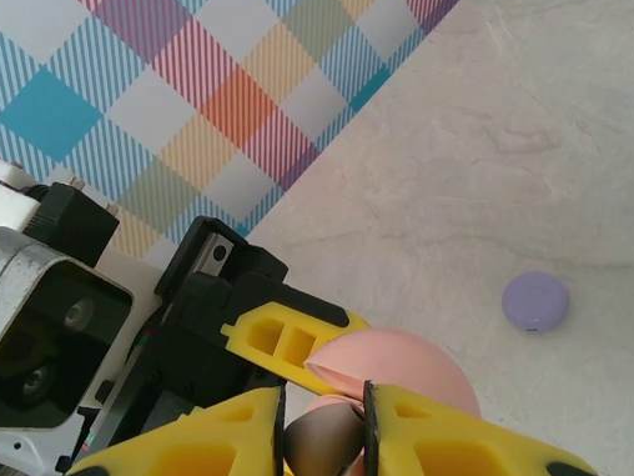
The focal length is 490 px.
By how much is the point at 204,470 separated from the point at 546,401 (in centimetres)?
35.1

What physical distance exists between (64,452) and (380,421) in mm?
441

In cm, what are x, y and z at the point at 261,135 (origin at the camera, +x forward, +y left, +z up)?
(74.5, 8.5, 15.6)

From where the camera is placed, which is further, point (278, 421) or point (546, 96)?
point (546, 96)

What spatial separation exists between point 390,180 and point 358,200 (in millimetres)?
46

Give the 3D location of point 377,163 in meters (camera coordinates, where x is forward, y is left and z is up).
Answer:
(0.635, -0.079, 0.097)

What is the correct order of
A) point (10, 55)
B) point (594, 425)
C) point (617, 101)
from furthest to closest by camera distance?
point (10, 55)
point (617, 101)
point (594, 425)

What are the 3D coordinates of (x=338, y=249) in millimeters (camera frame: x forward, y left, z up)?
(590, -26, -13)

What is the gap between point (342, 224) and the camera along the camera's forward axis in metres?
0.611

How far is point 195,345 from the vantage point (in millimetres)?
166

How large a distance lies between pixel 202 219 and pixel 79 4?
1.738 feet

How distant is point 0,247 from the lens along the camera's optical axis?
0.112 metres

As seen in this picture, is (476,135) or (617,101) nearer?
(617,101)

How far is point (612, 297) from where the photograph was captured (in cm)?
36.8

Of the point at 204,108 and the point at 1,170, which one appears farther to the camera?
the point at 204,108

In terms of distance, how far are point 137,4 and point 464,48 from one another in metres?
0.428

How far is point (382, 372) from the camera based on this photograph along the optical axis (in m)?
0.114

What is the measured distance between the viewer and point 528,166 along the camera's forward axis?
48.2 centimetres

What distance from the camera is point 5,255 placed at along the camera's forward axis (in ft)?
0.364

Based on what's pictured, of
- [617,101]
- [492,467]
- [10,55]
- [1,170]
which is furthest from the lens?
[10,55]

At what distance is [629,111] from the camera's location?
446 millimetres

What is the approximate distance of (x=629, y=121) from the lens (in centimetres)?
44.1

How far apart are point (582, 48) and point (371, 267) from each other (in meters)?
0.332
